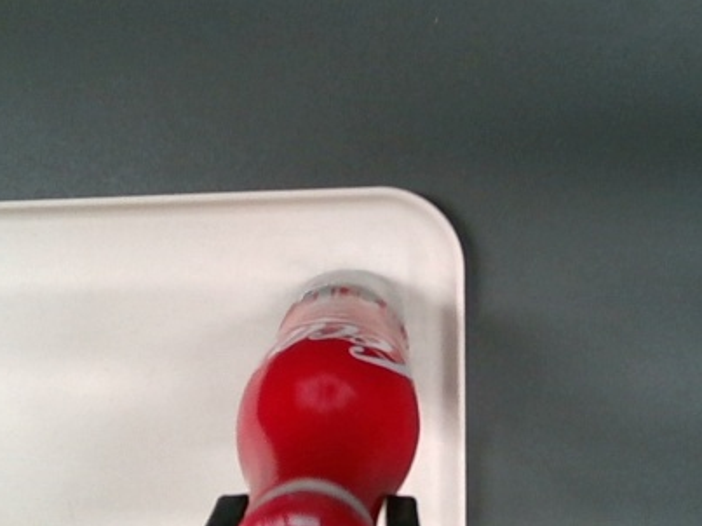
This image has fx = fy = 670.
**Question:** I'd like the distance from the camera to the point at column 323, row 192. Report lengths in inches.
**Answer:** 11.4 in

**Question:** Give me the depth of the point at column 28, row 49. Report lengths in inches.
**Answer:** 11.9 in

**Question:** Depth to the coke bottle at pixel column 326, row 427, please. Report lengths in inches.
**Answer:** 6.3 in

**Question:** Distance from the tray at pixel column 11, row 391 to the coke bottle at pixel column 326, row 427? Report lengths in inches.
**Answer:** 8.8 in

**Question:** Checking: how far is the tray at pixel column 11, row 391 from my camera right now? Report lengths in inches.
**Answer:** 12.5 in

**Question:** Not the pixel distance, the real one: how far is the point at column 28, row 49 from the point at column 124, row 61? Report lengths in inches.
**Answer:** 1.8 in

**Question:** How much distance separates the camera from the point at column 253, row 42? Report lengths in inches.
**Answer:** 11.5 in

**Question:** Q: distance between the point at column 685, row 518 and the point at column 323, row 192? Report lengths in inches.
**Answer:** 8.4 in

